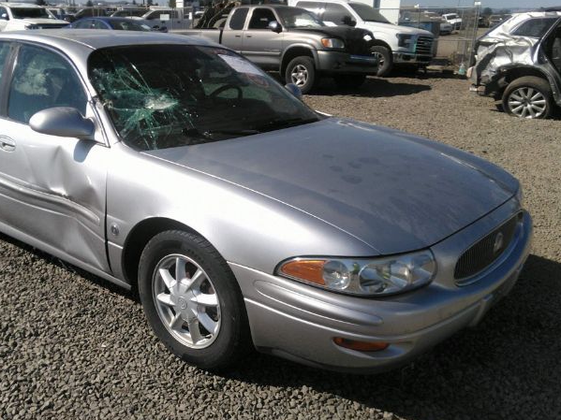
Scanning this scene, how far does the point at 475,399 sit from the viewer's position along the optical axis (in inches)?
108

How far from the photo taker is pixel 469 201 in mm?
2906

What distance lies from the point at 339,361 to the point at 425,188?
98 cm

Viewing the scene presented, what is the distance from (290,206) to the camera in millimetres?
2505

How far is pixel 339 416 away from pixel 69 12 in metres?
39.0

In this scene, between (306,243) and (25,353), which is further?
(25,353)

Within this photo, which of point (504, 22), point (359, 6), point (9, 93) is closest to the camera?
point (9, 93)

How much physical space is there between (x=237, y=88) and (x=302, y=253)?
5.80 feet

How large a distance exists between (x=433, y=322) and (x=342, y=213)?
575 millimetres

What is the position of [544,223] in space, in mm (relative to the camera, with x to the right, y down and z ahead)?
(2221, 111, 5110)

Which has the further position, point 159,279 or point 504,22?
point 504,22

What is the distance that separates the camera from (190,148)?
3.04 meters

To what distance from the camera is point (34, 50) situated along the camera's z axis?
11.8 ft

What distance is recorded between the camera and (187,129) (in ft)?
10.6

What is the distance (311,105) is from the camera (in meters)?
11.1

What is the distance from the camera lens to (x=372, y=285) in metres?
2.37

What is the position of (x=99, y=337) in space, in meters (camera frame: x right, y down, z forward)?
(-0.98, 0.69, 3.12)

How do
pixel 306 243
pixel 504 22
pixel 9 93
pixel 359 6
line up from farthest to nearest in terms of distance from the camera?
pixel 359 6 > pixel 504 22 > pixel 9 93 > pixel 306 243

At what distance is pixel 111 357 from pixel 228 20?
37.3 ft

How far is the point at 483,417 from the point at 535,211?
318 cm

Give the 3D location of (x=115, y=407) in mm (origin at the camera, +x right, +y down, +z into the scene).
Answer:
(-743, 891, 2589)

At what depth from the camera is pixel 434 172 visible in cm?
312

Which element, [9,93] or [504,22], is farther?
[504,22]
